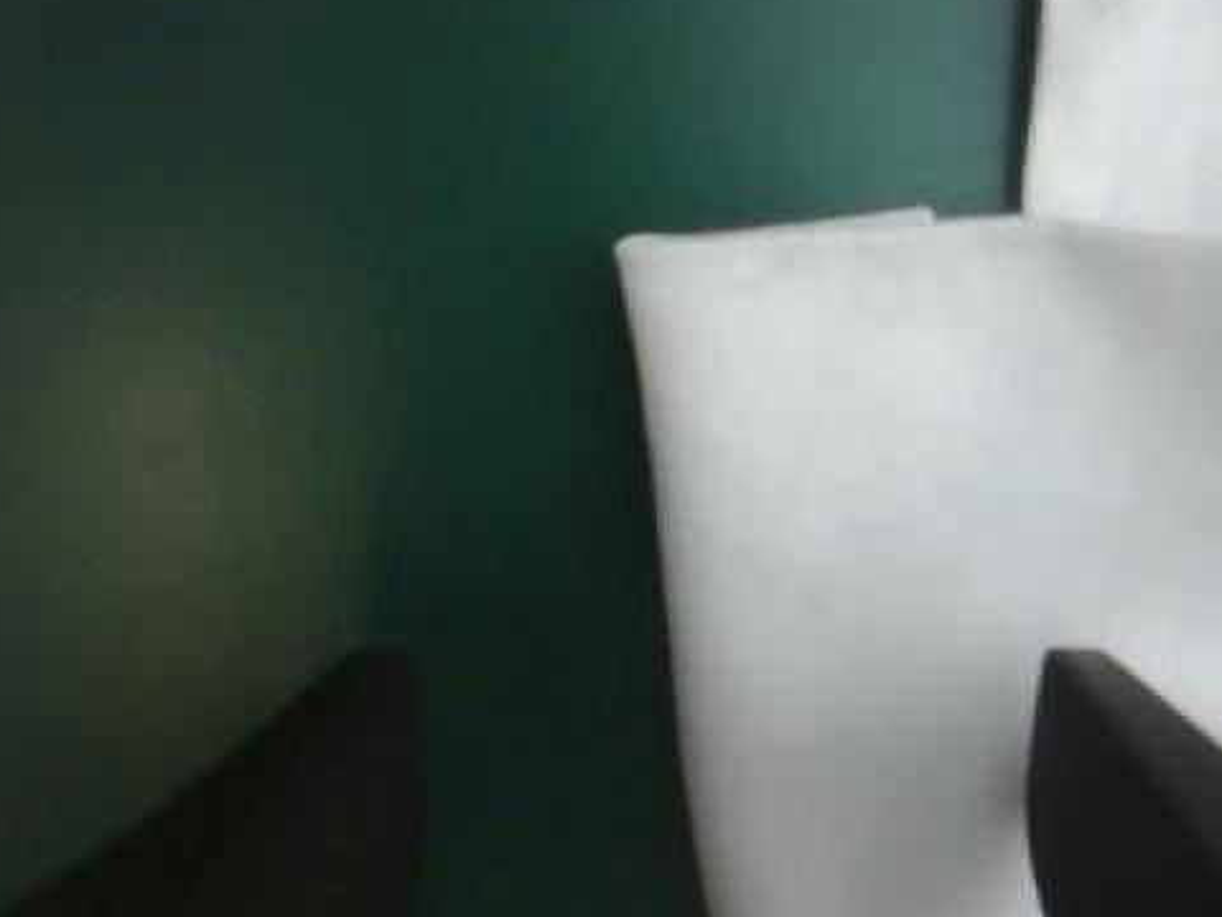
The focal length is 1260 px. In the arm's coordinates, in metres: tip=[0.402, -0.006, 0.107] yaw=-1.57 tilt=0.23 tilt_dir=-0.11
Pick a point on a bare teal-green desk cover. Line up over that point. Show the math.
Bare teal-green desk cover: at (288, 138)
Going straight down, the gripper lands at: (732, 670)
Error right in the picture ≈ -0.047 m
Error up in the picture ≈ 0.059 m
Picture right, in the arm's axes = (cos(yaw), sin(yaw)) = (cos(-1.57), sin(-1.57)) = (0.001, -1.000)
Picture up, in the arm's axes = (-sin(yaw), cos(yaw)) = (1.000, 0.001)
Move = error right × picture right + error up × picture up = -0.047 × (0.001, -1.000) + 0.059 × (1.000, 0.001) = (0.059, 0.047) m
Goal = tip + move = (0.402, -0.006) + (0.059, 0.047) = (0.461, 0.041) m
Length of the move = √(0.059² + 0.047²) = 0.075 m
Lined up to begin with (within 0.02 m)? 0.075 ≥ 0.02, so no
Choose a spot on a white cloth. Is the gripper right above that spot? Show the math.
White cloth: at (955, 447)
Going straight down, the gripper lands at: (732, 670)
Error right in the picture ≈ 0.025 m
Error up in the picture ≈ 0.023 m
Picture right, in the arm's axes = (cos(yaw), sin(yaw)) = (cos(-1.57), sin(-1.57)) = (0.001, -1.000)
Picture up, in the arm's axes = (-sin(yaw), cos(yaw)) = (1.000, 0.001)
Move = error right × picture right + error up × picture up = 0.025 × (0.001, -1.000) + 0.023 × (1.000, 0.001) = (0.023, -0.025) m
Goal = tip + move = (0.402, -0.006) + (0.023, -0.025) = (0.425, -0.031) m
Length of the move = √(0.023² + (-0.025)²) = 0.034 m
Lined up (within 0.02 m)? 0.034 ≥ 0.02, so no
